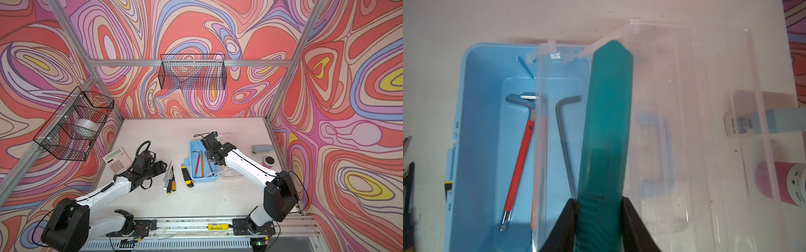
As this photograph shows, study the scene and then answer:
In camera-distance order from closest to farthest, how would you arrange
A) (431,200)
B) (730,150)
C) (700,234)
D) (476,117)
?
1. (476,117)
2. (431,200)
3. (700,234)
4. (730,150)

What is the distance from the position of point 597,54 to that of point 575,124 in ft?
0.528

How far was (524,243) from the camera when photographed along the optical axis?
8.18 inches

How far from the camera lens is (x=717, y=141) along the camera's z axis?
0.845 ft

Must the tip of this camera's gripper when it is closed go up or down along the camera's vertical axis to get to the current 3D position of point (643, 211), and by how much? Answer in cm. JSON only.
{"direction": "down", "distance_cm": 8.1}

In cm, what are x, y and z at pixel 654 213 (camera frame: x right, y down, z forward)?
(9.6, 13.5, 23.2)

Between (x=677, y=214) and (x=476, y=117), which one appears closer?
(x=476, y=117)

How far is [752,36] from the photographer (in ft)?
0.969

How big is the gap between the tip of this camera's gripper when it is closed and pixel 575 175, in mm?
139

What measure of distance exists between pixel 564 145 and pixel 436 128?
20.1 cm

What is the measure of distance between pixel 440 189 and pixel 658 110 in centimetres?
36.6

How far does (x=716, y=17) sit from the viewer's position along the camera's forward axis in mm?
294

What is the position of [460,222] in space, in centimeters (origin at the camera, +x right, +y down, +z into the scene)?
(-14.7, 9.8, 15.2)

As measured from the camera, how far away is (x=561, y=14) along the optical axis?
0.265 meters

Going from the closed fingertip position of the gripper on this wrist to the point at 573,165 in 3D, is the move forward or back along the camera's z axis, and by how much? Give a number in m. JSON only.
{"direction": "forward", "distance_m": 0.134}

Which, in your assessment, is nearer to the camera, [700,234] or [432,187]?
[432,187]

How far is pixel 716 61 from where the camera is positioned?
0.280 metres

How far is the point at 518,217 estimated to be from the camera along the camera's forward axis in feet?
0.695

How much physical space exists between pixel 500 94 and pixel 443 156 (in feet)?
0.403

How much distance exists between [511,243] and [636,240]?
23.3 cm

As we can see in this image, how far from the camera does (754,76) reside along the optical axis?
0.282 metres

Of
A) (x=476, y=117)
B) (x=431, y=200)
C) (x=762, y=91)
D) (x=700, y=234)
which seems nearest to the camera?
(x=476, y=117)

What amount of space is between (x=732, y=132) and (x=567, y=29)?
0.357 meters

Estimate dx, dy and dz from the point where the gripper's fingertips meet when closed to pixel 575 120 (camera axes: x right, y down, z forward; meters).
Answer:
(-0.034, -0.059, 0.144)

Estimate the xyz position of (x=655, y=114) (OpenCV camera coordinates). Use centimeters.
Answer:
(10.6, -2.0, 25.4)

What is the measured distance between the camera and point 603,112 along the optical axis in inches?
3.26

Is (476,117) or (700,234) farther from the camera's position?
(700,234)
